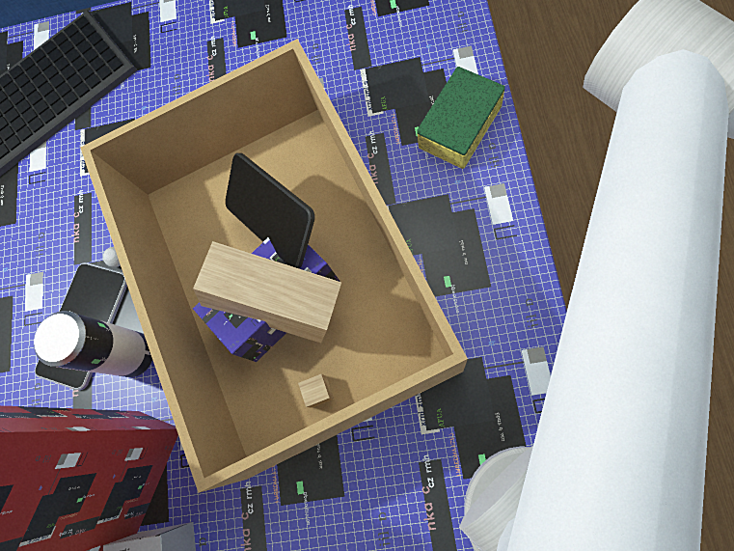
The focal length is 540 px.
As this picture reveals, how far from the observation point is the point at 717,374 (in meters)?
1.342

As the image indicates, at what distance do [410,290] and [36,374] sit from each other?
1.483ft

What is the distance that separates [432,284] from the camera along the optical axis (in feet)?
1.998

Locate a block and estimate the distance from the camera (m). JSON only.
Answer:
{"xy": [315, 391], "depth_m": 0.566}

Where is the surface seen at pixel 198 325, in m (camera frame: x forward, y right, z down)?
(0.632, -0.198, 0.059)

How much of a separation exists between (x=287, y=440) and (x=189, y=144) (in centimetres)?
37.1

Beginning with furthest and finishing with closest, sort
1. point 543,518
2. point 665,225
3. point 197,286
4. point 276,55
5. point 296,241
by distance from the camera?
point 276,55 → point 296,241 → point 197,286 → point 665,225 → point 543,518

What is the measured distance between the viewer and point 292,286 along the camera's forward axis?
1.696ft

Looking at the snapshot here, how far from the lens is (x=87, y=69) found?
737 millimetres

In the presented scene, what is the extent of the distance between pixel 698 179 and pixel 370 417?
1.259ft

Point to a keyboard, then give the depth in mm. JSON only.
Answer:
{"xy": [49, 92], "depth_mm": 736}

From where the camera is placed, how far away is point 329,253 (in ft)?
2.076

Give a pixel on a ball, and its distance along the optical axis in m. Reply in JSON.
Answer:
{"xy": [111, 258], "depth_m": 0.648}

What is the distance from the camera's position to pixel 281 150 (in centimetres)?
67.8

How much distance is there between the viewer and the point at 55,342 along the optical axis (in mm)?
507

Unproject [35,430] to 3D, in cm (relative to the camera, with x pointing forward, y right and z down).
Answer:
(39.1, -24.0, 11.3)

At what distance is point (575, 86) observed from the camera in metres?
1.603

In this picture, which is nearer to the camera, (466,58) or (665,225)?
(665,225)

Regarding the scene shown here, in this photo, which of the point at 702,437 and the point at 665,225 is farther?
the point at 665,225

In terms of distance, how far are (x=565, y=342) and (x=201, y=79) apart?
2.055ft
